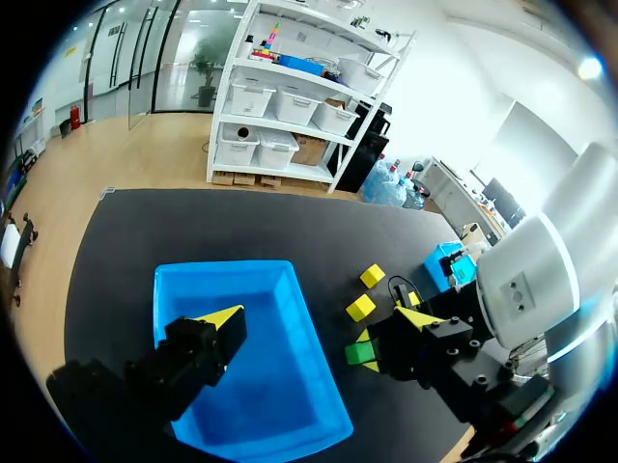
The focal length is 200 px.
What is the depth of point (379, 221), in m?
0.544
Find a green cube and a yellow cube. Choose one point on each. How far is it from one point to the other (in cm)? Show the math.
Green cube: pixel (359, 352), depth: about 24.7 cm
Yellow cube: pixel (361, 308), depth: about 29.9 cm
Difference across the image: about 5.1 cm
Depth difference = 29.9 - 24.7 = 5.2 cm
Straight-line distance = sqrt(difference across the image^2 + depth difference^2) = sqrt(5.1^2 + 5.2^2) = 7.3 cm
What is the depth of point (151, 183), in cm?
111.9
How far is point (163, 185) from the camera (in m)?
1.167
